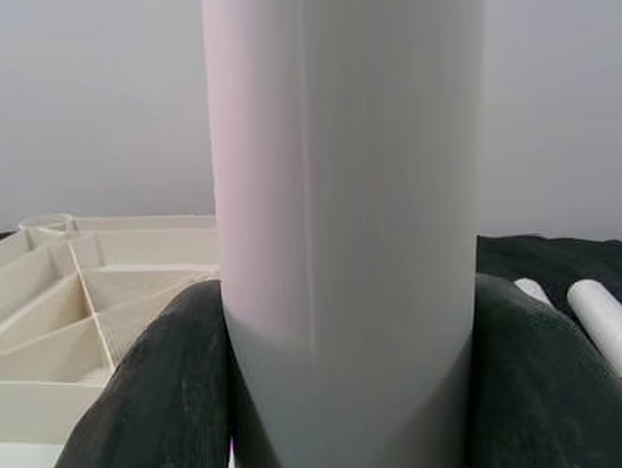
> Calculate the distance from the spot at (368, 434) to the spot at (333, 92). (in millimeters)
~41 millimeters
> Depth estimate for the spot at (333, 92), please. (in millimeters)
~65 millimeters
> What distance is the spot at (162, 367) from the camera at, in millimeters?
~66 millimeters
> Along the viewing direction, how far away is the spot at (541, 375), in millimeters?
~64 millimeters
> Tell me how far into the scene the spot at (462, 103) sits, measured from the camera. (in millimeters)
~69 millimeters
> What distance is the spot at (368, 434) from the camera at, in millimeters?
~73 millimeters
